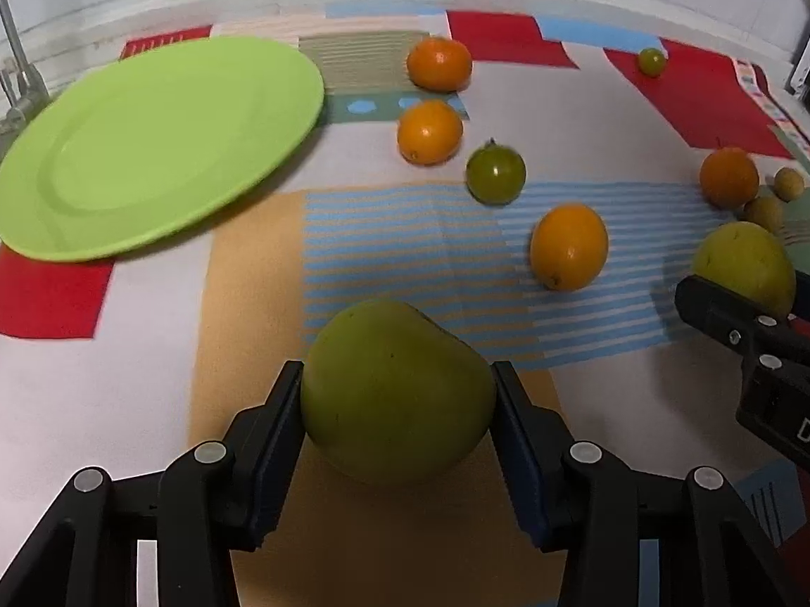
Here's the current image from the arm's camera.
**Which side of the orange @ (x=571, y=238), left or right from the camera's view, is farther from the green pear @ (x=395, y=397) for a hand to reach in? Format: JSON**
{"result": "right"}

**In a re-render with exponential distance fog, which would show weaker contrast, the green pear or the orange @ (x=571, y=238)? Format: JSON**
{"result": "the orange"}

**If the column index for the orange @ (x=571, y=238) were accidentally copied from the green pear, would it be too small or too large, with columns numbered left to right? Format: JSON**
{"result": "too small"}

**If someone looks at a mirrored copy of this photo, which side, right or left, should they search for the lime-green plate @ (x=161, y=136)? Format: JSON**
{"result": "right"}

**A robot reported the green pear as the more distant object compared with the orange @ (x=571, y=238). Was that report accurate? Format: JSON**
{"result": "no"}

